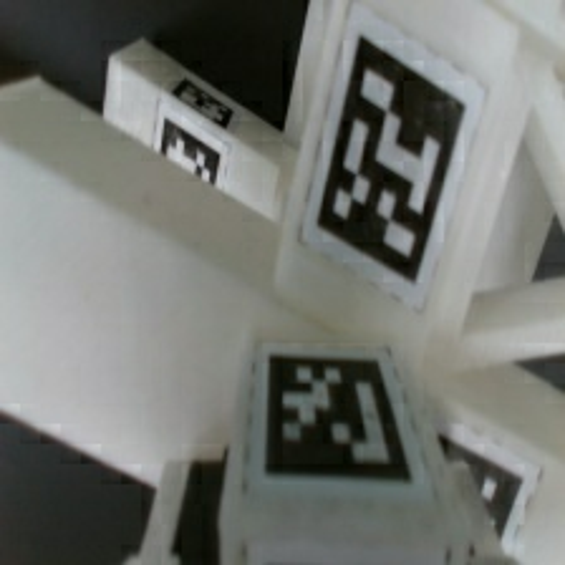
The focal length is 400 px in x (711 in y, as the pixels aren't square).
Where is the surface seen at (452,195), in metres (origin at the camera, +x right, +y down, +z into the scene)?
(0.033, -0.009, 0.078)

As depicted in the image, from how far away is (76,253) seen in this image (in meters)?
0.08

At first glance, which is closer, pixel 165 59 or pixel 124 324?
pixel 124 324

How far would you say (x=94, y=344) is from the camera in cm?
8.2

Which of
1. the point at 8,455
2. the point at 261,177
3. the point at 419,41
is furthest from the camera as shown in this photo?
the point at 8,455

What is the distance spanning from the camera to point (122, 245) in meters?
0.08

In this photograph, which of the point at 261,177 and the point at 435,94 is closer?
the point at 435,94

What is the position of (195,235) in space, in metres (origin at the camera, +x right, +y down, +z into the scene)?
(-0.019, -0.005, 0.082)

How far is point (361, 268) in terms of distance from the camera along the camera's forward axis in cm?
8.1

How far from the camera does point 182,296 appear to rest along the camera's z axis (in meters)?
0.08

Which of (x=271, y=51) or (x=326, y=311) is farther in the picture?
(x=271, y=51)

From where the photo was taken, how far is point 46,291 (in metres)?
0.08

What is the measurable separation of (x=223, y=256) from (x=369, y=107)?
0.109ft

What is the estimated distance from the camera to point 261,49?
0.514ft

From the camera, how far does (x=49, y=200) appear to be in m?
0.08

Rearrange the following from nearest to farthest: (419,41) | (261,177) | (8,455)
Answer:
1. (419,41)
2. (261,177)
3. (8,455)

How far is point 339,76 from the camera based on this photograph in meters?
0.07

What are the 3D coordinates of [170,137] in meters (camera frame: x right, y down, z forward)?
(-0.042, -0.028, 0.143)

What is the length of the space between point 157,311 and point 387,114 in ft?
0.16

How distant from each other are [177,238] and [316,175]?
2.8cm

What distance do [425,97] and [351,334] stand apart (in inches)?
1.16
